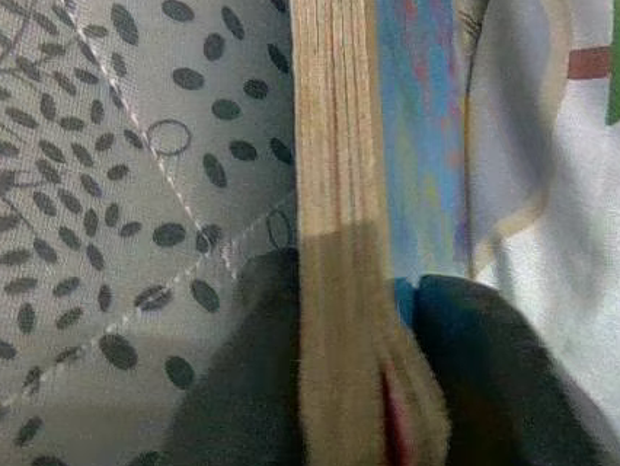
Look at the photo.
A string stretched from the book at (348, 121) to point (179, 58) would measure 4.8 centimetres.
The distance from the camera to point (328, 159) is 8.1 centimetres.
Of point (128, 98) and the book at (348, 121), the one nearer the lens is the book at (348, 121).
